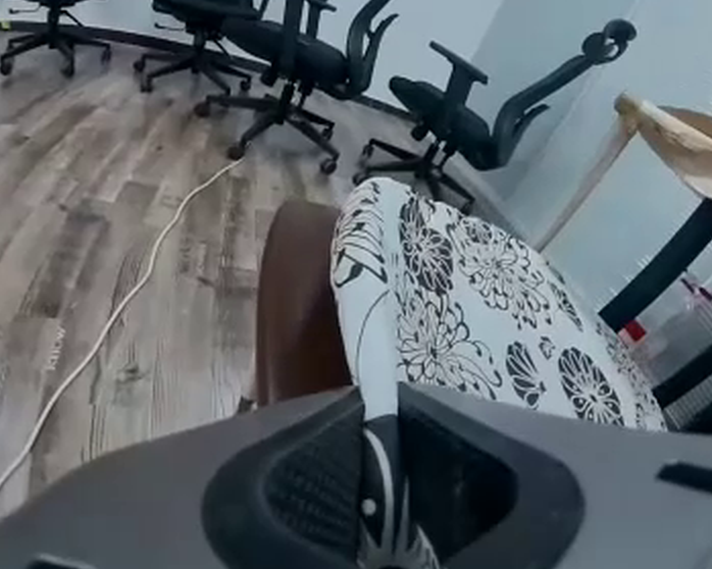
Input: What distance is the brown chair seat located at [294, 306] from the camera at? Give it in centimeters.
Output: approx. 20.1 cm
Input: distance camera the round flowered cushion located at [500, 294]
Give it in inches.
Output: approx. 11.0 in
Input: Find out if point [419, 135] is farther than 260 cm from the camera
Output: no
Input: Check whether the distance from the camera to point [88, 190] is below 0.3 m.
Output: no
